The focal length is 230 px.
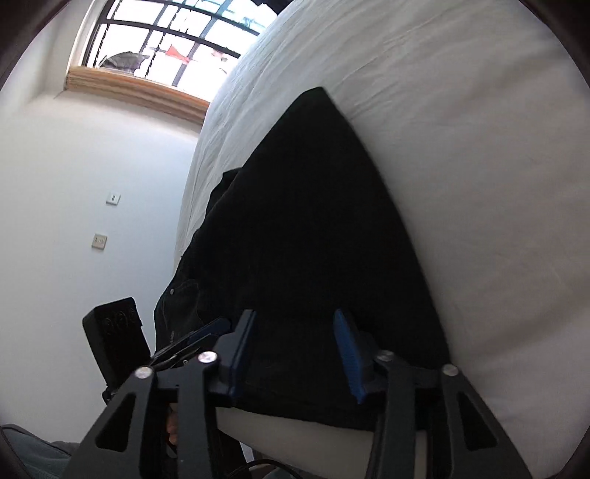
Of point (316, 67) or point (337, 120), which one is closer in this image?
point (337, 120)

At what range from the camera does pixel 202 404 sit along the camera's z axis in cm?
5.3

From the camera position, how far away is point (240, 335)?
0.096 m

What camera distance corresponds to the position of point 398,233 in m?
0.114

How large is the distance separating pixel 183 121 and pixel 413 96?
7.380 ft

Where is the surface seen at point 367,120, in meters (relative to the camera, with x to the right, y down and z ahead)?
(0.055, -0.106, 0.149)

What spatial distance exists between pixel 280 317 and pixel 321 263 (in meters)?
0.054

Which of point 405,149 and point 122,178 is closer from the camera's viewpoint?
point 405,149

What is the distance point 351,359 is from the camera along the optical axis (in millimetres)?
84

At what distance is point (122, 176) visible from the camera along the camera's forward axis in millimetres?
1122

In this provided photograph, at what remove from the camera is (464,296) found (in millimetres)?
85

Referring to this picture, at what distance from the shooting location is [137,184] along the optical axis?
1.191 meters

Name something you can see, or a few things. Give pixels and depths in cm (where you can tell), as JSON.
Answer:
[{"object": "window", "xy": [165, 44]}, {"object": "pants", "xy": [302, 221], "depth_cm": 16.1}]

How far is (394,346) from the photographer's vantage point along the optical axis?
106 mm

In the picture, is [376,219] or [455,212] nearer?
[455,212]

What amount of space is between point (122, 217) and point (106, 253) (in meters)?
0.249

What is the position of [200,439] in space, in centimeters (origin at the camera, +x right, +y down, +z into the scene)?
(-2.5, 4.7, 4.0)
